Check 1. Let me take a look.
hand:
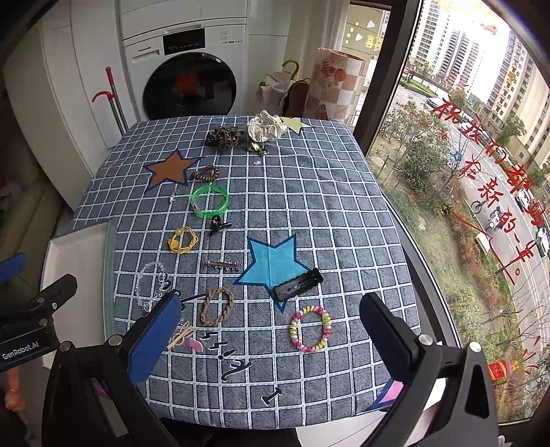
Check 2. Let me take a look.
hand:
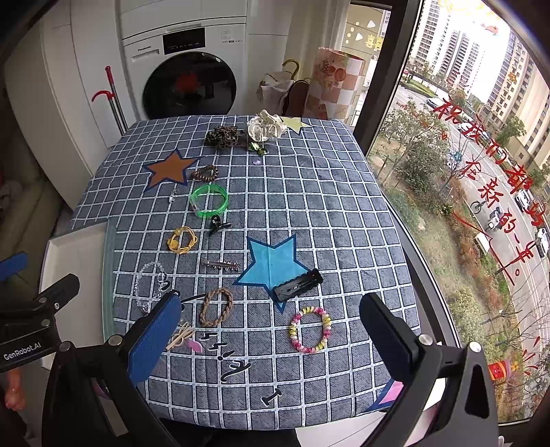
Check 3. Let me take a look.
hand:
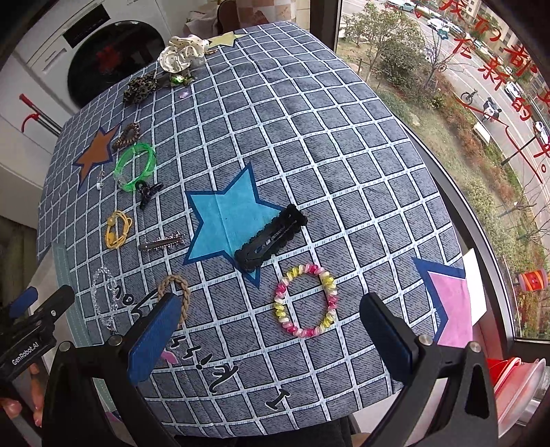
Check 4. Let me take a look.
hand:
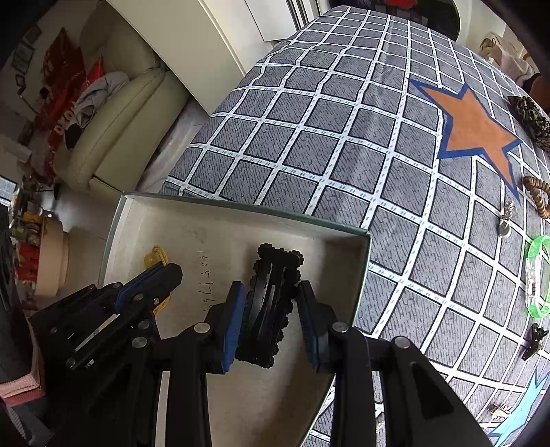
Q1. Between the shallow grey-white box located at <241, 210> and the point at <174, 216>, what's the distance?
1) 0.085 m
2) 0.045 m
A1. 1

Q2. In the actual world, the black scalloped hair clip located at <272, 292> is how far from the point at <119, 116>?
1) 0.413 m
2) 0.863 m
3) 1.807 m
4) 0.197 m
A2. 2

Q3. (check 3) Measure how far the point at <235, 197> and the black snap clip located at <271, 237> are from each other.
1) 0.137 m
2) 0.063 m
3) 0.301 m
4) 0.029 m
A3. 2

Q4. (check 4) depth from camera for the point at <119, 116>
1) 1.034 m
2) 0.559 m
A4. 2

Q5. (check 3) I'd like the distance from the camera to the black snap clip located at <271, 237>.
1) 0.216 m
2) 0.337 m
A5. 1

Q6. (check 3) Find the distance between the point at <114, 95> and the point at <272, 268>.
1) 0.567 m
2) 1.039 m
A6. 1

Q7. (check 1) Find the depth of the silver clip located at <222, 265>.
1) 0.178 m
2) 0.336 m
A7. 2

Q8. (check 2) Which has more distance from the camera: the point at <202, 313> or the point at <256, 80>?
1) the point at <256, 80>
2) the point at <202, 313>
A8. 1

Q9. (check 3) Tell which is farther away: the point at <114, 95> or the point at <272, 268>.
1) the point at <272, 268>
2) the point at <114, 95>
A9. 2

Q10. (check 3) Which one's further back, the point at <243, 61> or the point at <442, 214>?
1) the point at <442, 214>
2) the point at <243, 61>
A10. 2

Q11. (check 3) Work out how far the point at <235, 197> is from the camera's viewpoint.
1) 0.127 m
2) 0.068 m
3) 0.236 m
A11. 3

